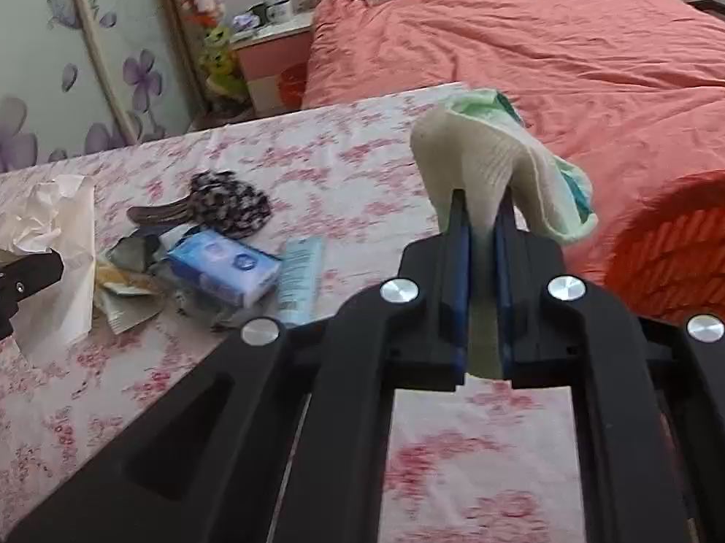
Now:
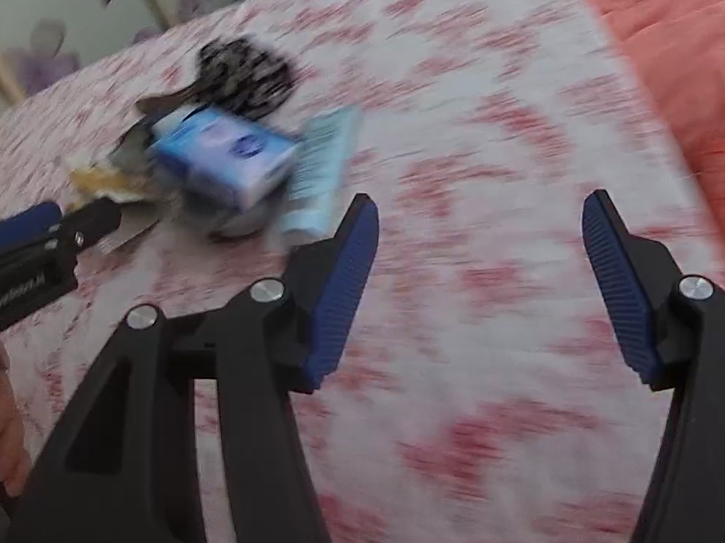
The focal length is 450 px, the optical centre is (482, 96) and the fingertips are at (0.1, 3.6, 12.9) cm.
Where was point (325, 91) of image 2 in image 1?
[295, 222]
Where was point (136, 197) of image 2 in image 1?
[140, 291]
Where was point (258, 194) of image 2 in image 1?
[254, 297]
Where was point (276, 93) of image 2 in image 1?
[256, 220]
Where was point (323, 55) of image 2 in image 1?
[291, 191]
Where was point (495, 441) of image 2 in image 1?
[431, 459]
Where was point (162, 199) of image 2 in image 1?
[165, 295]
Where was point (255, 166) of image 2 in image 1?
[252, 277]
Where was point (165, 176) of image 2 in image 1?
[173, 278]
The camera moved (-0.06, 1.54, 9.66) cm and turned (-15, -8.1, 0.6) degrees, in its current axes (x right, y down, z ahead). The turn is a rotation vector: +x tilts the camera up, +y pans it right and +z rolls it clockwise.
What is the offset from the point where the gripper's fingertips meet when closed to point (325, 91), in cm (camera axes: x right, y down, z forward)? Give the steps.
In image 1: (295, 222)
Lens distortion: too large to triangulate
Depth by eye ≈ 29.6 cm
Right of the camera ≈ -10.8 cm
Down from the camera ≈ -0.3 cm
Offset = (right, down, depth) − fingertips = (-10.8, -0.3, 29.6) − (0.1, 3.6, 12.9) = (-10.9, -3.9, 16.7) cm
If I closed now, would that point be between the fingertips? no
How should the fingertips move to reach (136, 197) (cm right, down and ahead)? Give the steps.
In image 1: (140, 291)
Lens distortion: too large to triangulate
Depth by eye ≈ 22.6 cm
Right of the camera ≈ -22.8 cm
Down from the camera ≈ 6.7 cm
Offset = (right, down, depth) − fingertips = (-22.8, 6.7, 22.6) − (0.1, 3.6, 12.9) = (-22.9, 3.1, 9.7) cm
If I closed now, would that point be between the fingertips? no
